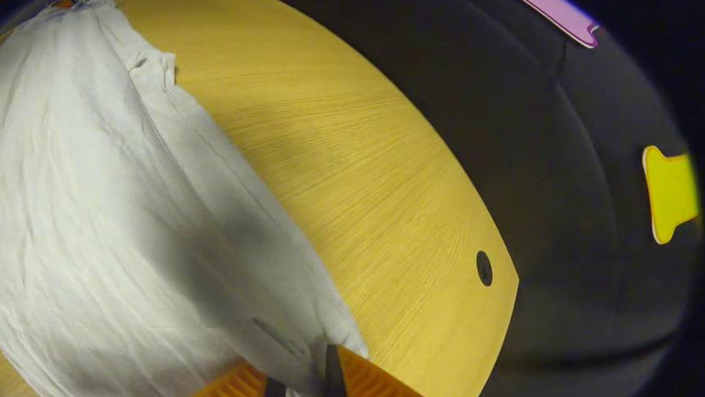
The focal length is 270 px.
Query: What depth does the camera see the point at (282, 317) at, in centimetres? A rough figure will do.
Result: 13 cm, roughly.
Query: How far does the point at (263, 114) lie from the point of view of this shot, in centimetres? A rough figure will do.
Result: It's 21 cm away.
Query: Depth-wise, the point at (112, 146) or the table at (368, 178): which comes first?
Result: Should be the point at (112, 146).
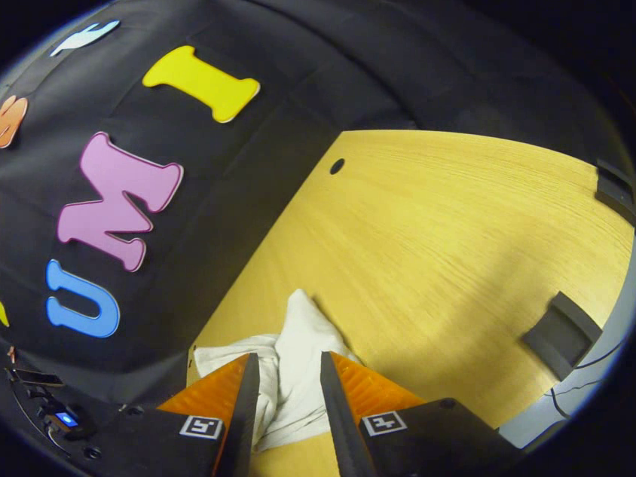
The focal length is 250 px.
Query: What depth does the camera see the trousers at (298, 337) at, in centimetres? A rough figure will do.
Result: 32 cm, roughly.
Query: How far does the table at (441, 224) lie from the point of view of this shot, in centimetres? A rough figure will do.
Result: It's 28 cm away.
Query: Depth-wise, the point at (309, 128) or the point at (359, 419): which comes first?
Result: Should be the point at (359, 419).
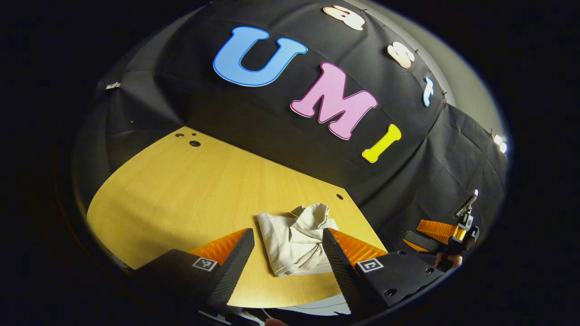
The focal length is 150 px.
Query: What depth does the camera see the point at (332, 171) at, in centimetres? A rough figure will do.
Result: 82 cm, roughly.
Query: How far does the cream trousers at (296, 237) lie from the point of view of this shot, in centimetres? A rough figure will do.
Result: It's 32 cm away.
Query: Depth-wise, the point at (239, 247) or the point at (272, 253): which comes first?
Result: Should be the point at (239, 247).
